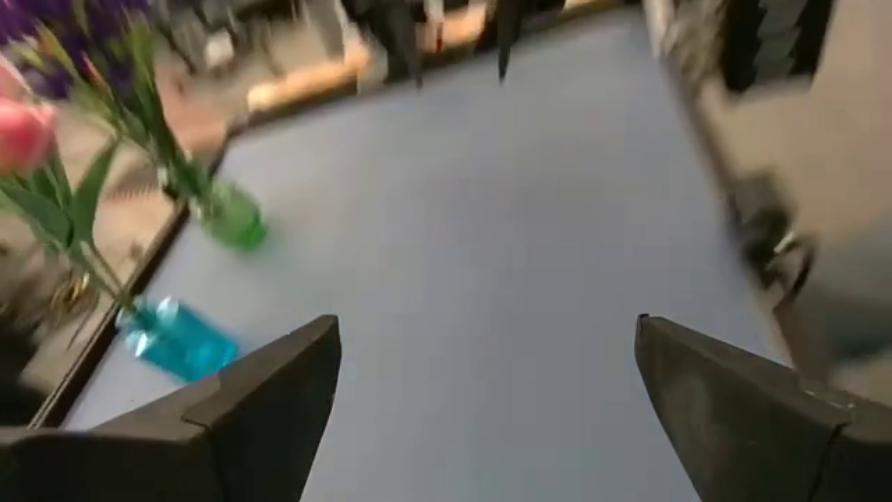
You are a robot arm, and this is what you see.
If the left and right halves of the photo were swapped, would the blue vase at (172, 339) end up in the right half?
yes

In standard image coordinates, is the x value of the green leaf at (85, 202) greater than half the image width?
no

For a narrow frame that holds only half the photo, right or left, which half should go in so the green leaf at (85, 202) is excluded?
right

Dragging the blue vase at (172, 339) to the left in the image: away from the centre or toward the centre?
away from the centre

